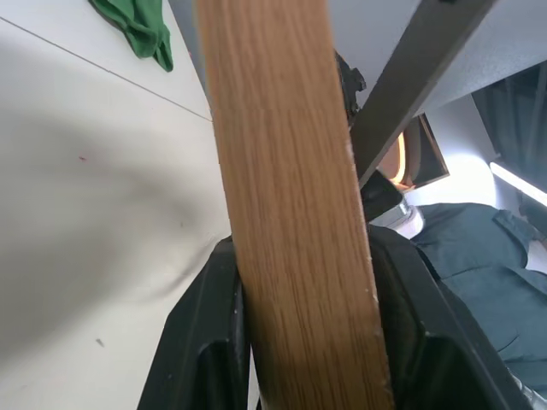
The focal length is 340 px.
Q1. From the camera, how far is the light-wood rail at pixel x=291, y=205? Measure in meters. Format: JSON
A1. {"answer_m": 0.067}

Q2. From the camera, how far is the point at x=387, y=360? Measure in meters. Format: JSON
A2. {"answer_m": 0.064}

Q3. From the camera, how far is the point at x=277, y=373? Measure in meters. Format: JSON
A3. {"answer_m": 0.068}

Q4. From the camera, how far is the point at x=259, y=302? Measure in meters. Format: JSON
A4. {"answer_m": 0.068}

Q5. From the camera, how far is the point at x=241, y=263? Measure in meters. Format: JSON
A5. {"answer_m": 0.070}

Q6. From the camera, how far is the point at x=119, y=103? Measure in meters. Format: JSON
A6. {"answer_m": 0.335}

